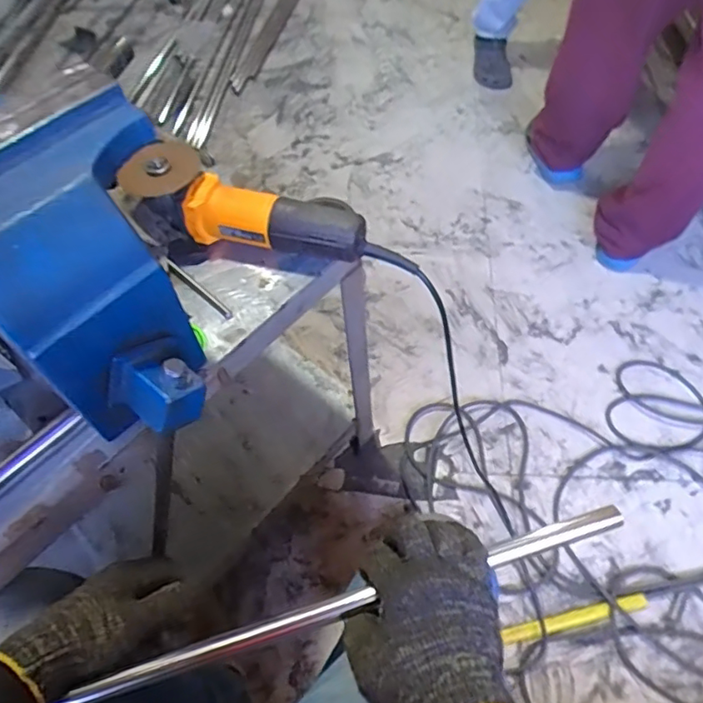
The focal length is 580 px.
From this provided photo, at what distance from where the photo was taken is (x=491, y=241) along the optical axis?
1337 millimetres

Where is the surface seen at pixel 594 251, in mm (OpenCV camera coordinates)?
(548, -226, 1300)

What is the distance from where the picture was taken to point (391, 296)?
125.2 cm

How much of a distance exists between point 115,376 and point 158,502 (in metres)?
0.143

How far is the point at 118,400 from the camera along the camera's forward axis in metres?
0.456

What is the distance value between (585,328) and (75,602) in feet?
3.437

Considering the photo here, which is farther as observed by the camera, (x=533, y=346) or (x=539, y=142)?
(x=539, y=142)

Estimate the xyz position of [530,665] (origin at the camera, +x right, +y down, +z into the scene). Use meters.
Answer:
(0.270, 0.475, 0.870)

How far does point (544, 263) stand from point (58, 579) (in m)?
1.110

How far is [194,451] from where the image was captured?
3.116 ft

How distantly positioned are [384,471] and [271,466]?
227mm

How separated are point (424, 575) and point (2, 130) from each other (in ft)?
1.406

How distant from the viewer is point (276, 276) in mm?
645

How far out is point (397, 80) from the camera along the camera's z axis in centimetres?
165.1

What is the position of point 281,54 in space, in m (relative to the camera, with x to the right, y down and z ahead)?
(-0.189, -0.807, 1.565)

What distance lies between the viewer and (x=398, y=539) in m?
0.453

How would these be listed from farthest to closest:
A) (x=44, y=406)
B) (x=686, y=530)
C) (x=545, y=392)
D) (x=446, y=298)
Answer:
(x=446, y=298), (x=545, y=392), (x=686, y=530), (x=44, y=406)

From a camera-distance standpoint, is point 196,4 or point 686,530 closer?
point 686,530

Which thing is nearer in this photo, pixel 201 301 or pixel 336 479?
pixel 201 301

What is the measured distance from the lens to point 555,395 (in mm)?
1119

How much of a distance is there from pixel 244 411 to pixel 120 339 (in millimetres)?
572

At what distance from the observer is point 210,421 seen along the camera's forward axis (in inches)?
38.51

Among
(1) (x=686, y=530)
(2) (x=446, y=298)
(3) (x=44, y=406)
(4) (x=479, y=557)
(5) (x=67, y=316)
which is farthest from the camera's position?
(2) (x=446, y=298)
